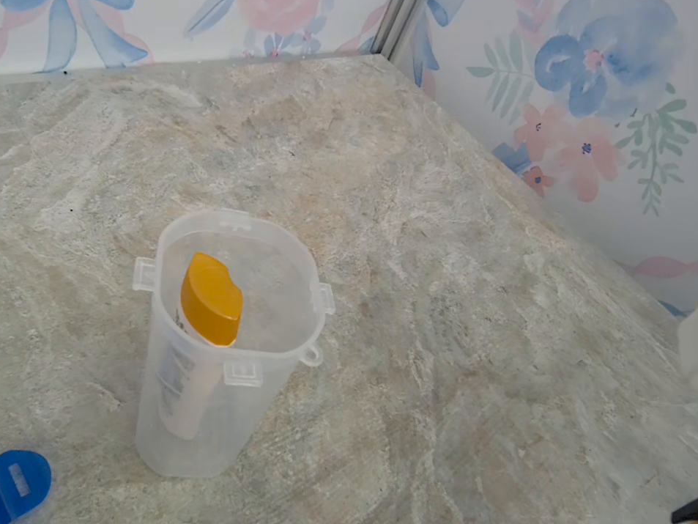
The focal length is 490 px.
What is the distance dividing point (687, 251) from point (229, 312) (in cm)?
61.9

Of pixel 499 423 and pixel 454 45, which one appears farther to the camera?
pixel 454 45

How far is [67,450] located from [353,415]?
188 mm

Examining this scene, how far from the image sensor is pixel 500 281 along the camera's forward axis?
1.712ft

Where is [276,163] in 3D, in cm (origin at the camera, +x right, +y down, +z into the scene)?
(-7.8, -9.4, 49.9)

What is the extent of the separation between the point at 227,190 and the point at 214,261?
0.243 metres

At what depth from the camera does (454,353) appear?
1.411 ft

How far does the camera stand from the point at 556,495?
382 mm

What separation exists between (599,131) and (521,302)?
28.2cm

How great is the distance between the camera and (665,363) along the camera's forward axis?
542 mm

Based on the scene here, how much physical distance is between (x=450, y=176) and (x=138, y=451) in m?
0.470

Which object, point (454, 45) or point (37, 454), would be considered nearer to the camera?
point (37, 454)

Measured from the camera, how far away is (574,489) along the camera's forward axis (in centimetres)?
39.4

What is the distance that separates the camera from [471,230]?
1.840ft

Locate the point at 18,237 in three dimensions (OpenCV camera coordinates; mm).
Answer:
(-241, -17, 323)

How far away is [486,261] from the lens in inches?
21.18

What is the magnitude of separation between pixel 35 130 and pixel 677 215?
0.692 m

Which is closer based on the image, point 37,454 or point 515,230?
point 37,454

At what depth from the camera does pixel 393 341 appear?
0.411 meters

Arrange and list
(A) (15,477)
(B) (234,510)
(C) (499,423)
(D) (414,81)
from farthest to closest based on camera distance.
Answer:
(D) (414,81) > (C) (499,423) > (B) (234,510) > (A) (15,477)

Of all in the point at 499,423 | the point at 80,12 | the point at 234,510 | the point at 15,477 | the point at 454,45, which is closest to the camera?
the point at 15,477

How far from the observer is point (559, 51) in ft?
2.239

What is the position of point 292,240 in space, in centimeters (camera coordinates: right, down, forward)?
(-2.9, -0.9, 23.9)
